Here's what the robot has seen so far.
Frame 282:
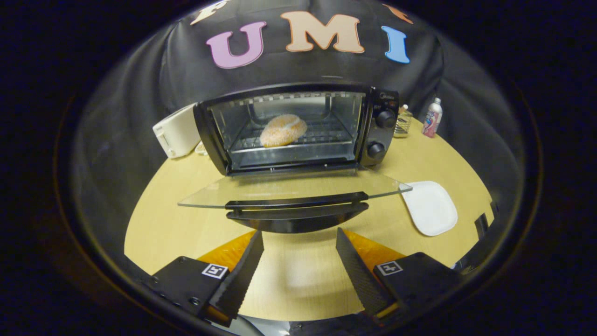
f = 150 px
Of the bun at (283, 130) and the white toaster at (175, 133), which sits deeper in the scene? white toaster
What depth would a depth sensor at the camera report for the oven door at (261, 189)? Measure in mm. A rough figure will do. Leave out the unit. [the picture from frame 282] 283
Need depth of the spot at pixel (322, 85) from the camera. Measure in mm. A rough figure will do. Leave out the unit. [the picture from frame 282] 176
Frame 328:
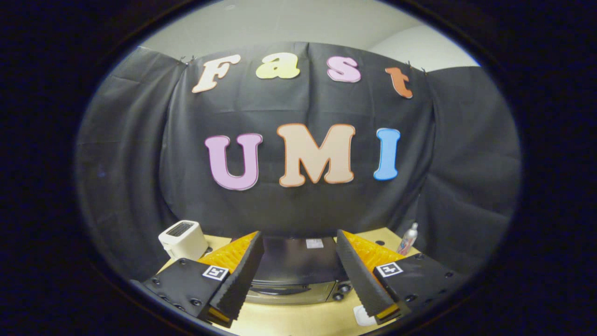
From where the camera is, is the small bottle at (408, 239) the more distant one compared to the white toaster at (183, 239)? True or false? true
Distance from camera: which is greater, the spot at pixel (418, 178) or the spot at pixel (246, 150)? spot at pixel (418, 178)
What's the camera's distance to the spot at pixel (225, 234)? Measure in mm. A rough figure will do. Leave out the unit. 707
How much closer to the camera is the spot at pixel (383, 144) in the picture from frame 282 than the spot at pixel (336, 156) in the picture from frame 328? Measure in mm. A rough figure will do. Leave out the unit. 432
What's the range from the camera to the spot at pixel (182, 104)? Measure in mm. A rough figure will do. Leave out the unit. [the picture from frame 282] 549
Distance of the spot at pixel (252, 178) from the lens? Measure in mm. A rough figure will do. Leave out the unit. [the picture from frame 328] 674
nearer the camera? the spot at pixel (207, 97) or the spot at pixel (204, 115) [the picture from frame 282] spot at pixel (204, 115)
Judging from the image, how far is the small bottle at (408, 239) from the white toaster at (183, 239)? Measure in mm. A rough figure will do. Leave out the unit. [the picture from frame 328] 854
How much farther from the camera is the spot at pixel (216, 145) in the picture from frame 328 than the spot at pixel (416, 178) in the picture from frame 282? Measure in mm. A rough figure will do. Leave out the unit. 369
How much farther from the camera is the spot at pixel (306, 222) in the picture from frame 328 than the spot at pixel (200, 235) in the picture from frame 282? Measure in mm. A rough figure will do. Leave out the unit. 527
